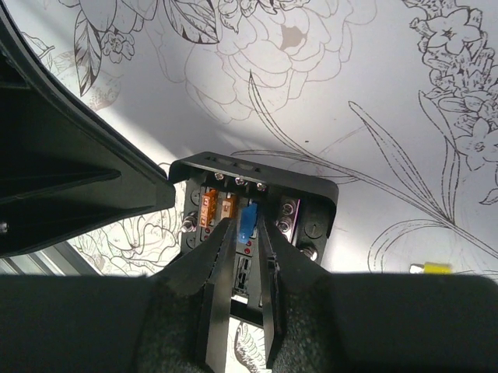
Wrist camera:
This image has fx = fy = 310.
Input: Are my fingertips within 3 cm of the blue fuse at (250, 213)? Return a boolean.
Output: true
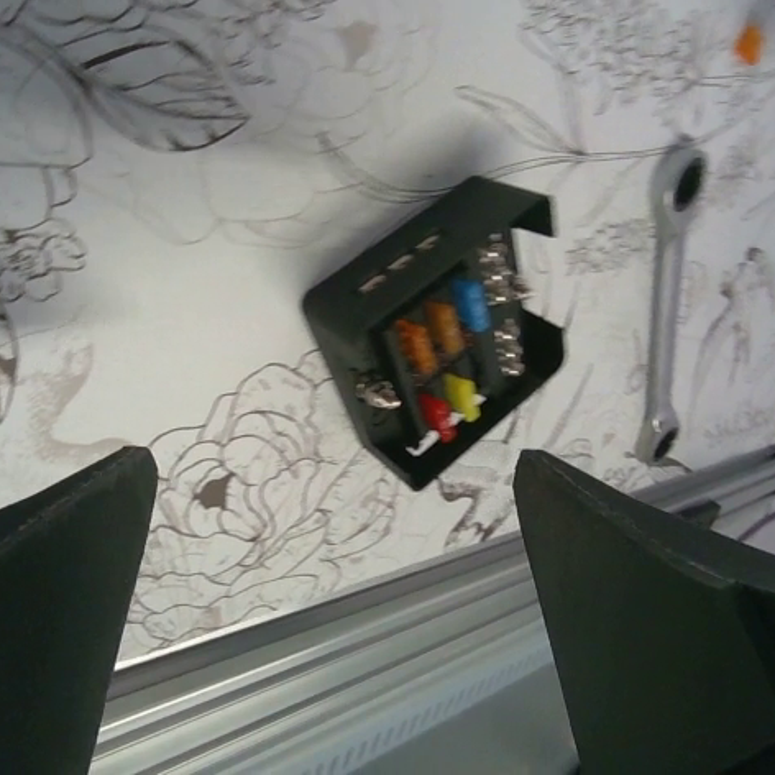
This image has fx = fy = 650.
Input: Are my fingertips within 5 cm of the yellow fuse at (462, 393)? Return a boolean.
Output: false
